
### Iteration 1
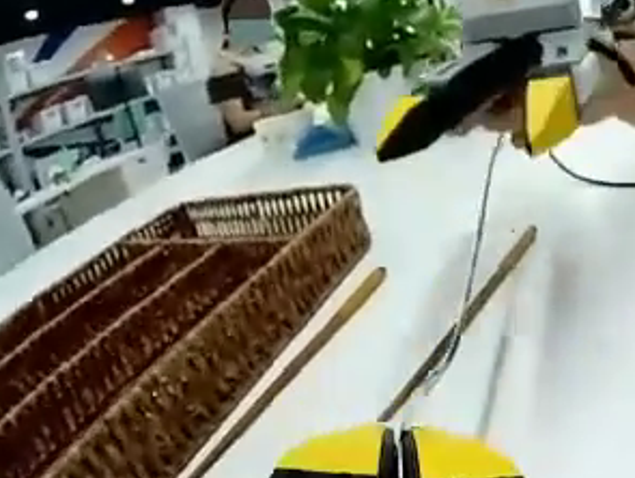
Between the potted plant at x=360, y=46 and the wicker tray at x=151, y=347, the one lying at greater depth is the potted plant.

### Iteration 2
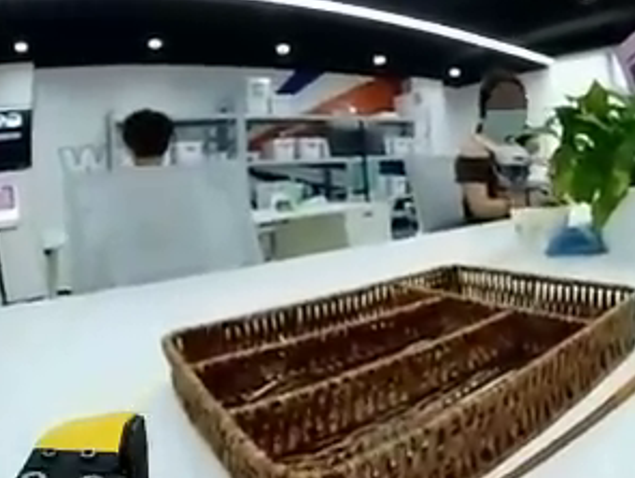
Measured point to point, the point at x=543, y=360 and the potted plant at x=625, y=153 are fifty-five centimetres apart.
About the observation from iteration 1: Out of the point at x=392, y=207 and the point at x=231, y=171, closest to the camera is the point at x=392, y=207.
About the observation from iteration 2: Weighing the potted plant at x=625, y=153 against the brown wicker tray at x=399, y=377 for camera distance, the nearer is the brown wicker tray.

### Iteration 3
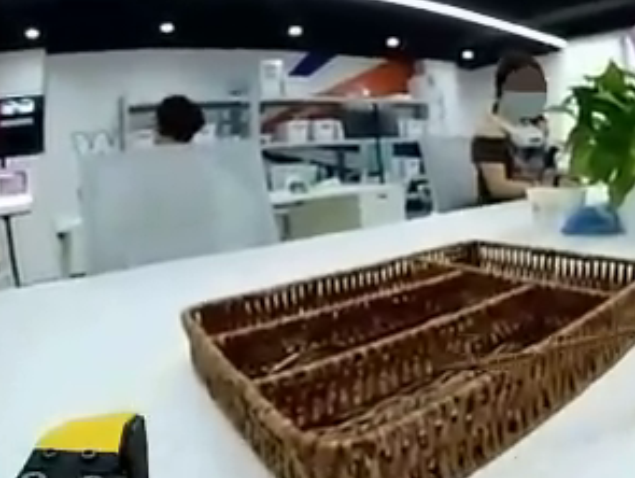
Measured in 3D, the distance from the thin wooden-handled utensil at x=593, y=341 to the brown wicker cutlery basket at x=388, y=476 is fifteen centimetres.
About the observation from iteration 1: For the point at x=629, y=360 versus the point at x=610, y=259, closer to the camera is the point at x=629, y=360.
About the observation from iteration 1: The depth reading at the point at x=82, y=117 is three hundred eighty-seven centimetres.
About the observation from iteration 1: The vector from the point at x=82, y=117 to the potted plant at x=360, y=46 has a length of four hundred six centimetres.
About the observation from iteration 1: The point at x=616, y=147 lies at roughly forty-three centimetres from the camera.
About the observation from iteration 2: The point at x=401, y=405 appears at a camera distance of twenty-nine centimetres.
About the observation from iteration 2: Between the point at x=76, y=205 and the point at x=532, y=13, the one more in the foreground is the point at x=76, y=205.
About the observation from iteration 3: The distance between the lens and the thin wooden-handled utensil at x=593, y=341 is twenty-three centimetres.
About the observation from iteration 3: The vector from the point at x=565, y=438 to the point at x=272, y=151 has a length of four hundred sixty-nine centimetres.
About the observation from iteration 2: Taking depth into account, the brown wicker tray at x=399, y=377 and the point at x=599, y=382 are fifteen centimetres apart.
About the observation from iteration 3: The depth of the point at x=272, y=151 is four hundred seventy-four centimetres.
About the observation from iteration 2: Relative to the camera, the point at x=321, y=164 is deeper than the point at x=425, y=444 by four hundred thirty-eight centimetres.
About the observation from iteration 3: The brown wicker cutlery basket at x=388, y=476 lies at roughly seventeen centimetres from the camera.
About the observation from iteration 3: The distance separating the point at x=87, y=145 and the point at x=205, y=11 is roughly one hundred eighty-one centimetres.
